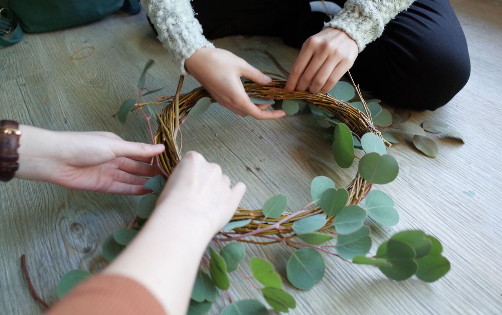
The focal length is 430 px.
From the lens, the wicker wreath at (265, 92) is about 618 mm away.
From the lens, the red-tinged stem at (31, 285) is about 487 mm away.
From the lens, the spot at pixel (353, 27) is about 594 mm away.
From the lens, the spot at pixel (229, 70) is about 561 mm away.
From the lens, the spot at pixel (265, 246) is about 527 mm away.
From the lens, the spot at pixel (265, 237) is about 499 mm away.
